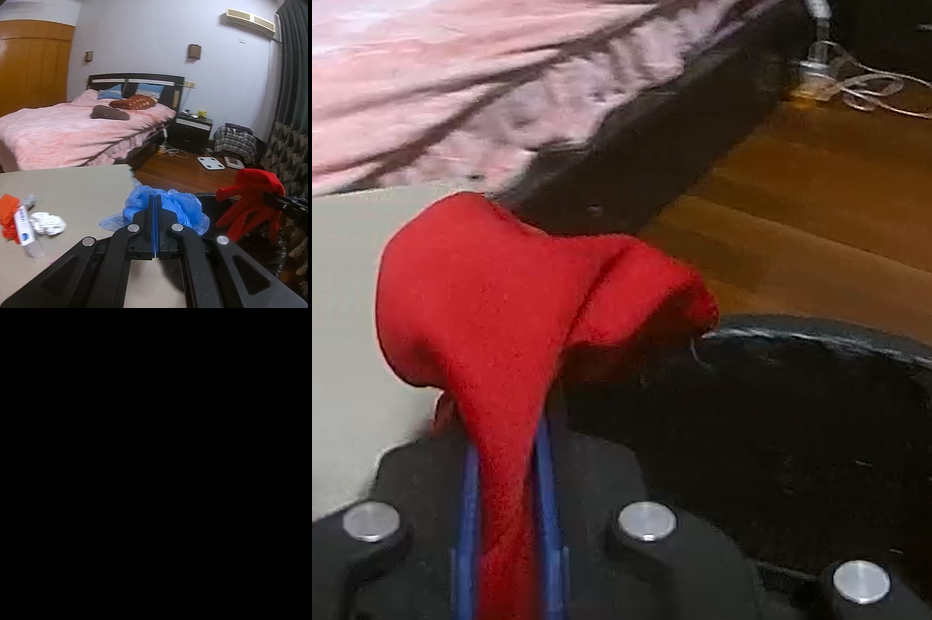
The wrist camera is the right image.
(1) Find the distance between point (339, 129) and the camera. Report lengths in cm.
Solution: 77.4 centimeters.
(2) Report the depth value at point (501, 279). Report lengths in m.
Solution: Approximately 0.119 meters.
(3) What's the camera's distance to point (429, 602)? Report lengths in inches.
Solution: 2.9 inches, roughly.
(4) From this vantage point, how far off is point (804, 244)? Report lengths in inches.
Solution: Looks like 48.0 inches.
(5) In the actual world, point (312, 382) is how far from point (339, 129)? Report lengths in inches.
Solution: Roughly 19.9 inches in a straight line.
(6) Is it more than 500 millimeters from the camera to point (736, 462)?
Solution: no
